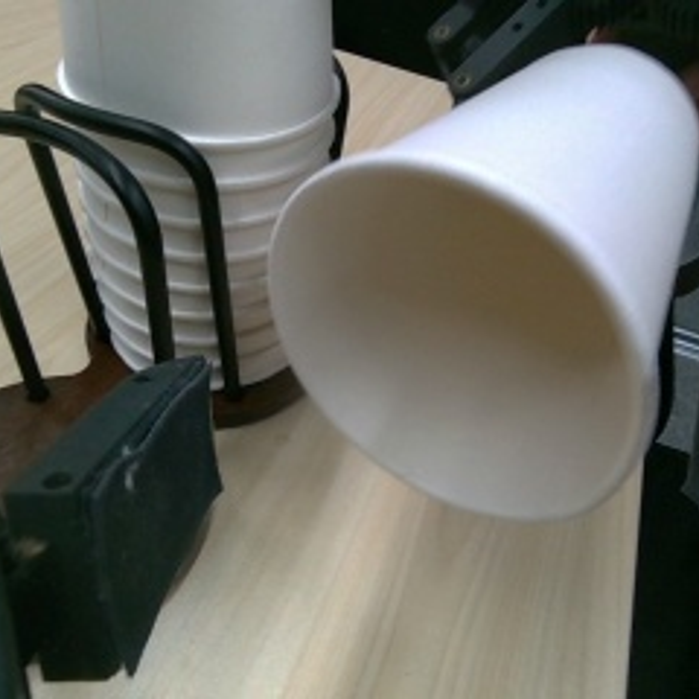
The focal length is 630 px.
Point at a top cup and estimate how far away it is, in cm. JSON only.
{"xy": [205, 65], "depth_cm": 16.9}
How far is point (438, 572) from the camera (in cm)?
23.6
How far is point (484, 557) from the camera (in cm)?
24.3
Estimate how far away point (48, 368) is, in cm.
27.0
